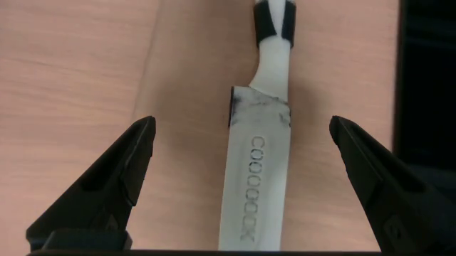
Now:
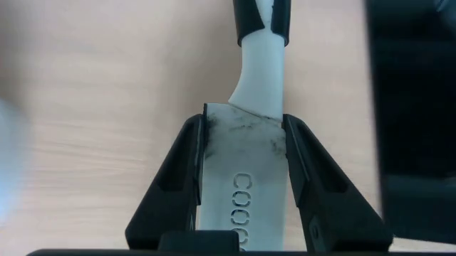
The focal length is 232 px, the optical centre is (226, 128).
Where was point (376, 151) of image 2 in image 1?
[388, 121]
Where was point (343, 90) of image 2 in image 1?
[358, 47]
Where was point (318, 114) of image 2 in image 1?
[327, 72]
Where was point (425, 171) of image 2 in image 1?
[440, 148]
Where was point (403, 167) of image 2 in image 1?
[416, 141]
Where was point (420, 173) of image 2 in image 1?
[434, 149]
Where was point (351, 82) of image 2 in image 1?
[369, 38]
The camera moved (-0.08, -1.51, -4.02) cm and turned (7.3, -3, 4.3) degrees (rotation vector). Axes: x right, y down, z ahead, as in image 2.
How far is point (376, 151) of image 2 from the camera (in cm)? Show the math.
In image 1: (388, 121)
Lens distortion: small
With the camera's turn undone = (388, 121) rotated by (-7.3, 3, -4.3) degrees = (407, 138)
Parallax in x = 407 − 376 = 31 px
Pixels from centre = 407 − 226 = 181 px
Depth = (focal length × move right − pixels from centre × move ahead) / parallax = (232 × (-0.08) − 181 × (-4.02)) / 31 = (-18.56 − (-727.62)) / 31 = 709.06 / 31 = 22.9 cm
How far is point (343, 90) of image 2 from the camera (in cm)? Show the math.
In image 1: (358, 47)
Lens distortion: small
With the camera's turn undone = (358, 47) rotated by (-7.3, 3, -4.3) degrees = (364, 67)
Parallax in y = 67 − 90 = -23 px
Pixels from centre = 67 − 128 = -61 px
Depth = (focal length × move down − pixels from centre × move ahead) / parallax = (232 × (-1.51) − (-61) × (-4.02)) / (-23) = (-350.32 − 245.22) / (-23) = -595.54 / (-23) = 25.9 cm
